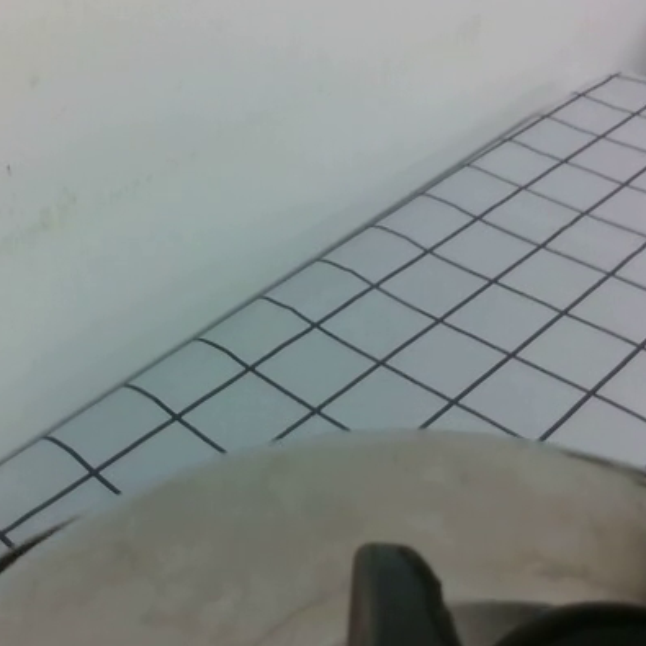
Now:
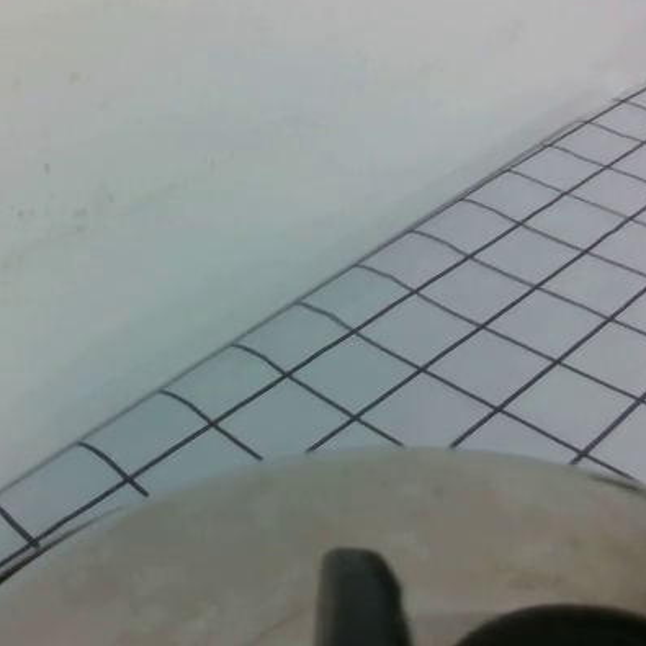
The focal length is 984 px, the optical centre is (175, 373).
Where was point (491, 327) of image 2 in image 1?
[448, 321]
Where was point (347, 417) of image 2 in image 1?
[308, 410]
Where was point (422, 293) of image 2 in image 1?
[382, 287]
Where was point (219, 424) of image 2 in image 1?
[183, 417]
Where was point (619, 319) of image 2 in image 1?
[573, 313]
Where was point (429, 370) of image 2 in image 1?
[387, 363]
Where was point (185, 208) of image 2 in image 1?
[148, 206]
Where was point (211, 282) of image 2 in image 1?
[175, 277]
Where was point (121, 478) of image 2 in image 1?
[87, 471]
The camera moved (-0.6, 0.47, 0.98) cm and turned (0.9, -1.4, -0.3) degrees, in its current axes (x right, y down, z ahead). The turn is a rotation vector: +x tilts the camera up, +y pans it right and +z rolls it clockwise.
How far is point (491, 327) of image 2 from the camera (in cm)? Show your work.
In image 1: (448, 321)
Lens distortion: small
Without the rotation = (448, 321) rotated by (-0.9, 1.4, 0.3) degrees = (474, 338)
Shift in x = 474 - 491 = -17 px
Pixels from centre = 474 - 175 = 299 px
Depth = (focal length * move right - pixels from centre * move ahead) / shift = (984 * (-0.6) - 299 * 0.98) / (-17) = (-590.4 - 293.02) / (-17) = -883.42 / (-17) = 52.0 cm
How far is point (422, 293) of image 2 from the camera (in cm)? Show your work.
In image 1: (382, 287)
Lens distortion: small
Without the rotation = (382, 287) rotated by (-0.9, 1.4, 0.3) degrees = (407, 303)
Shift in x = 407 - 422 = -15 px
Pixels from centre = 407 - 175 = 232 px
Depth = (focal length * move right - pixels from centre * move ahead) / shift = (984 * (-0.6) - 232 * 0.98) / (-15) = (-590.4 - 227.36) / (-15) = -817.76 / (-15) = 54.5 cm
